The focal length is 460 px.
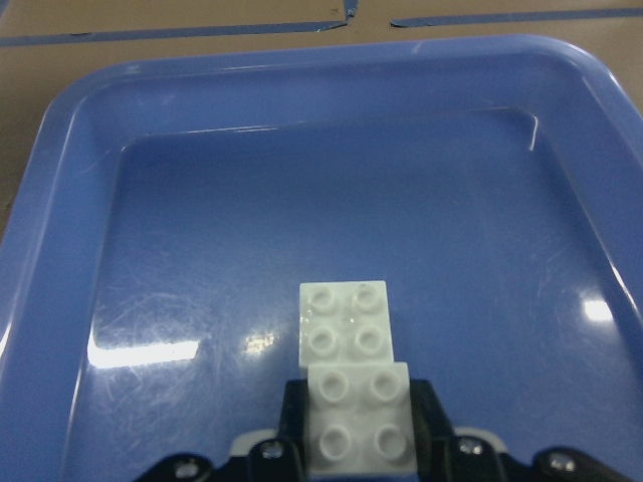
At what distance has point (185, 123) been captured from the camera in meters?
0.242

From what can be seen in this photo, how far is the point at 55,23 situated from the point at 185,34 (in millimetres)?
91

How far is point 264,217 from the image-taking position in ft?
0.705

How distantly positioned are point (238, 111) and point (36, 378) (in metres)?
0.150

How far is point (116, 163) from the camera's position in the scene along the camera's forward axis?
0.232 m

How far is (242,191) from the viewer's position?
0.224 m

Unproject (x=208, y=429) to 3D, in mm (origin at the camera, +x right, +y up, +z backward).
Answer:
(-42, -68, -164)

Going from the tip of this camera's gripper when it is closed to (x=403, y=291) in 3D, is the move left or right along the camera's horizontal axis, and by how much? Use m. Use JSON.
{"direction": "right", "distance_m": 0.021}

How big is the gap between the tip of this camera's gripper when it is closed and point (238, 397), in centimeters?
4.5

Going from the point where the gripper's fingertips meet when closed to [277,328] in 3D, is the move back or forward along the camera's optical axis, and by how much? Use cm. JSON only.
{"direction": "forward", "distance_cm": 2.5}

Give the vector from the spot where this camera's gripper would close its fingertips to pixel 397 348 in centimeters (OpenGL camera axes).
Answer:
(1.6, 1.7, -2.0)

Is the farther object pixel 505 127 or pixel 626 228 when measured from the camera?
pixel 505 127

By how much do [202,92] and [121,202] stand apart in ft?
0.220

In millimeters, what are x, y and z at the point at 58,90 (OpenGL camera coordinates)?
(-156, 86, -269)

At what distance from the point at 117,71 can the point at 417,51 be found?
0.148 m

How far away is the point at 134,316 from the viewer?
0.188 m

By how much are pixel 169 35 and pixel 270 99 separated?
112mm

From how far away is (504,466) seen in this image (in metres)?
0.105

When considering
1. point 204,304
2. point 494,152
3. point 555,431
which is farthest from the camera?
point 494,152

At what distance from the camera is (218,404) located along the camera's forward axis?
0.169 meters

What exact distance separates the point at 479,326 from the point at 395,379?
0.187 ft

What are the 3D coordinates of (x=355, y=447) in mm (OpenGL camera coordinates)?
(8, -60, -134)

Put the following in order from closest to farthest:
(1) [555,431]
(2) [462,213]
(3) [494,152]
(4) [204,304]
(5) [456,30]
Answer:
(1) [555,431] < (4) [204,304] < (2) [462,213] < (3) [494,152] < (5) [456,30]

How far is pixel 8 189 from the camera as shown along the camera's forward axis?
0.228 m

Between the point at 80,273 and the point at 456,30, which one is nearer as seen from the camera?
the point at 80,273

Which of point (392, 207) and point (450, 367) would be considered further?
point (392, 207)

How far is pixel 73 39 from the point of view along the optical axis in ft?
0.977
